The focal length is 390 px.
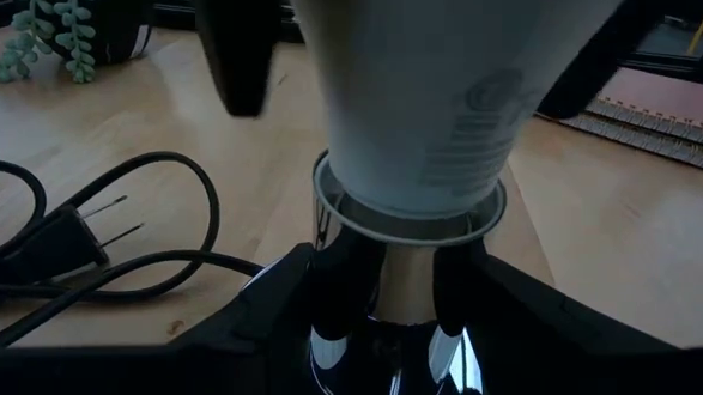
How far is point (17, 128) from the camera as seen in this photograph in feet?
0.74

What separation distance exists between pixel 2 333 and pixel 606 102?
0.34 metres

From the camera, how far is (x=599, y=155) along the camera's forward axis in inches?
10.32

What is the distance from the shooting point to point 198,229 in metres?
0.17

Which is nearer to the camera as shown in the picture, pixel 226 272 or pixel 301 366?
pixel 301 366

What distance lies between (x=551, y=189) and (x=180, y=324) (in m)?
0.20

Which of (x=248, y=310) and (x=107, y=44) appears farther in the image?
(x=107, y=44)

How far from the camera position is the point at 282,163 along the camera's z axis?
8.74 inches

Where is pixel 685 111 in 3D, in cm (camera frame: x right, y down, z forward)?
(23.5, -6.0, 26.9)

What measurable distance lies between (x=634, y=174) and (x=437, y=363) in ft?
0.74

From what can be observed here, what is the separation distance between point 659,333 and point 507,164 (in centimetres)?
12.1

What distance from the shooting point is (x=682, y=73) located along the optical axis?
0.39m

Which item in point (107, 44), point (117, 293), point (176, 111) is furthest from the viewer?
point (107, 44)

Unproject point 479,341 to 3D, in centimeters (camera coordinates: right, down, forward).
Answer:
(2.9, 3.3, 8.8)

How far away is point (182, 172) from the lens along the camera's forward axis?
0.21 meters

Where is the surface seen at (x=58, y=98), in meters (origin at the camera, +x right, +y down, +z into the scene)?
(-0.200, -0.067, 0.261)

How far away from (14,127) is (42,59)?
0.12m

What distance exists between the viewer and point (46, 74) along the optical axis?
0.950 ft

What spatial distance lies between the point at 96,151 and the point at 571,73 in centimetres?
23.4

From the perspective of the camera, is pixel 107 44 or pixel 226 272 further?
pixel 107 44

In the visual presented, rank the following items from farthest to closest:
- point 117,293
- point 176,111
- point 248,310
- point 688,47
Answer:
point 688,47 > point 176,111 > point 117,293 > point 248,310

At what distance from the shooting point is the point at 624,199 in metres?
0.22

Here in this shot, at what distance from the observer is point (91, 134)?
228mm
